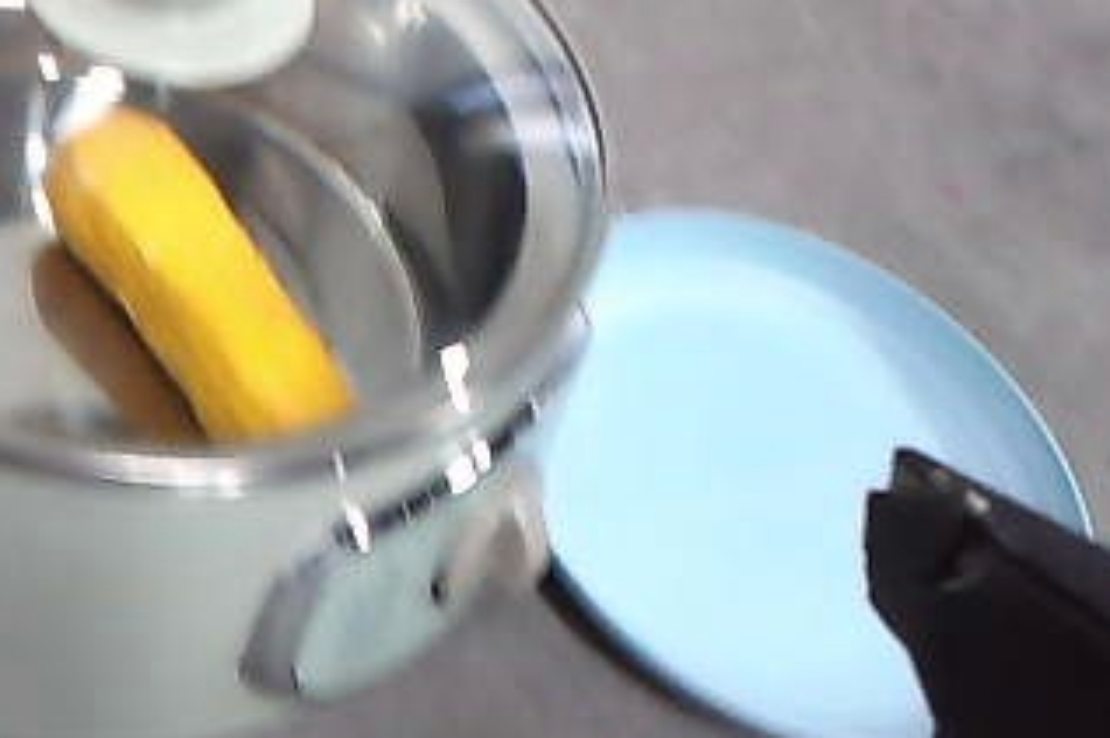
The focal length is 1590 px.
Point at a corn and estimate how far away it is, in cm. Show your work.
Position in the image: (145, 211)
Edges: (133, 327), (253, 242)
Size in the image = √((253 - 133)² + (327 - 242)²) = 147 px
True size ≈ 4.1 cm
Depth = focal length × true size / size in the image = 1590 × 4.1 / 147 = 44.3 cm
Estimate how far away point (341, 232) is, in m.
0.50
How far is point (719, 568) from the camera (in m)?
0.49
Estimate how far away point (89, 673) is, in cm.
35.8
